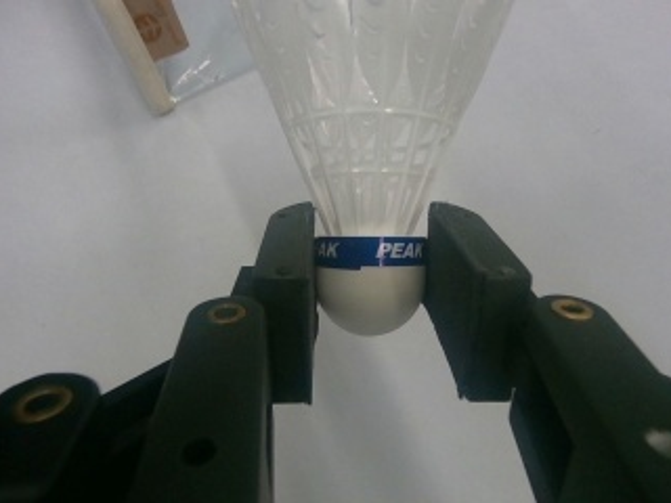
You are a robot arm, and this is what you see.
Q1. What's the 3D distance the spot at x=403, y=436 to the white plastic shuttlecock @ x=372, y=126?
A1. 13.5 centimeters

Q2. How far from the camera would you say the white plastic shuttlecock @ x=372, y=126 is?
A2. 8.0 centimeters

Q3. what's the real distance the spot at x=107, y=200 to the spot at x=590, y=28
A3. 24.6 centimeters

